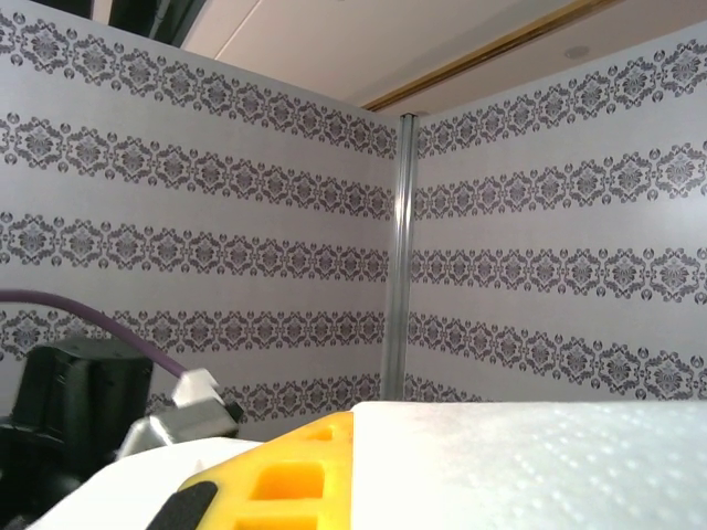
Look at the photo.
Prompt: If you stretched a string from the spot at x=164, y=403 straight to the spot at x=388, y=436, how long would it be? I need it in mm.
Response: Best guess: 731 millimetres.

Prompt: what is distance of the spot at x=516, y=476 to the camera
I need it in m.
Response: It's roughly 0.061 metres from the lens.

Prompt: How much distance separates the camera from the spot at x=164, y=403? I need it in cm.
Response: It's 70.9 centimetres away.

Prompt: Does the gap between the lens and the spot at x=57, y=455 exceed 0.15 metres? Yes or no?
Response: yes

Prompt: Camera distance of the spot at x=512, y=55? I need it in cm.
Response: I'd estimate 241.0 centimetres.

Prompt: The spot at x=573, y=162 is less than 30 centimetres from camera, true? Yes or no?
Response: no

